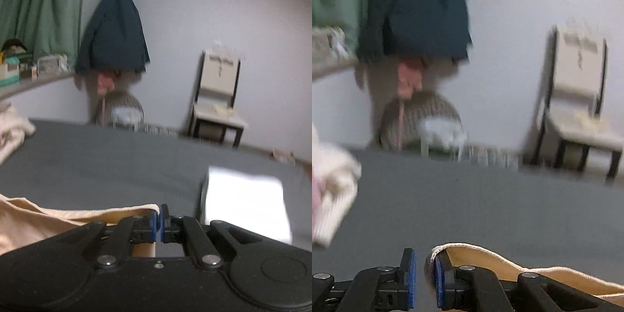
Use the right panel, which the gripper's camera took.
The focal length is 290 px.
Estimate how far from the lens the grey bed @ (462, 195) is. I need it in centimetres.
56.1 centimetres

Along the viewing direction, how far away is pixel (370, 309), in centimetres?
6.8 centimetres

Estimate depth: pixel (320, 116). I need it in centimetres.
103.1 centimetres

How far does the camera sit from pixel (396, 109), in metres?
1.648 metres

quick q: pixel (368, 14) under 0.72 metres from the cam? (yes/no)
No

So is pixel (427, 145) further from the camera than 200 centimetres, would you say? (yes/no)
No

